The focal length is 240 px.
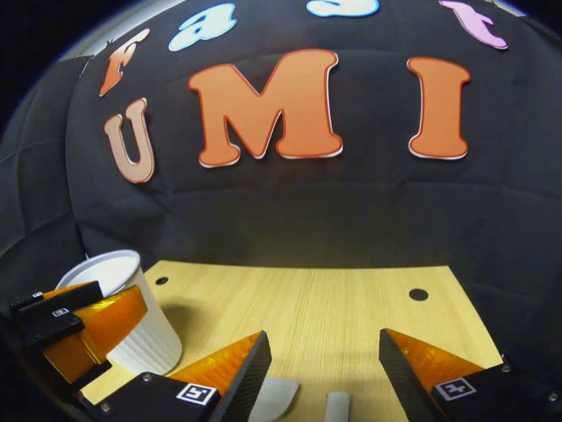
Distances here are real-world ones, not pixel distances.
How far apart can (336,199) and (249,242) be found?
225 mm

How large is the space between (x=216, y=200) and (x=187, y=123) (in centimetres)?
19.7

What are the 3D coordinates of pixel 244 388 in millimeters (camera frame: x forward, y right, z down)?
(78, -22, 92)

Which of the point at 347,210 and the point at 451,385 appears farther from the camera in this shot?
the point at 347,210

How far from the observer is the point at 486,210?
0.337m

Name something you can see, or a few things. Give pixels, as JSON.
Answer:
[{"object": "desk", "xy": [418, 294]}]

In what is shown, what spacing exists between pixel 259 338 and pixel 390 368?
83mm

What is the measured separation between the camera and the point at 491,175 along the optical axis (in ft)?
0.992

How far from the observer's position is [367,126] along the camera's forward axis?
33.8 centimetres

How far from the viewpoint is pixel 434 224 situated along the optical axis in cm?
39.2

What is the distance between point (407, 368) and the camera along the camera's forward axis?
7.1cm

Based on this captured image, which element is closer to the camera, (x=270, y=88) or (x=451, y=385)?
(x=451, y=385)

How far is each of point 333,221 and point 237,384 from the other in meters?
0.398

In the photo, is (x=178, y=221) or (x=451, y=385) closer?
(x=451, y=385)

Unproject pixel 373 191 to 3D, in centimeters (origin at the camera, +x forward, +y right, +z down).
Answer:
(39.4, 16.6, -4.3)

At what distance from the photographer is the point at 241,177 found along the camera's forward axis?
17.50 inches

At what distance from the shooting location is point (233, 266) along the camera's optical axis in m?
0.564

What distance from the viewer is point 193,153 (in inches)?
17.36
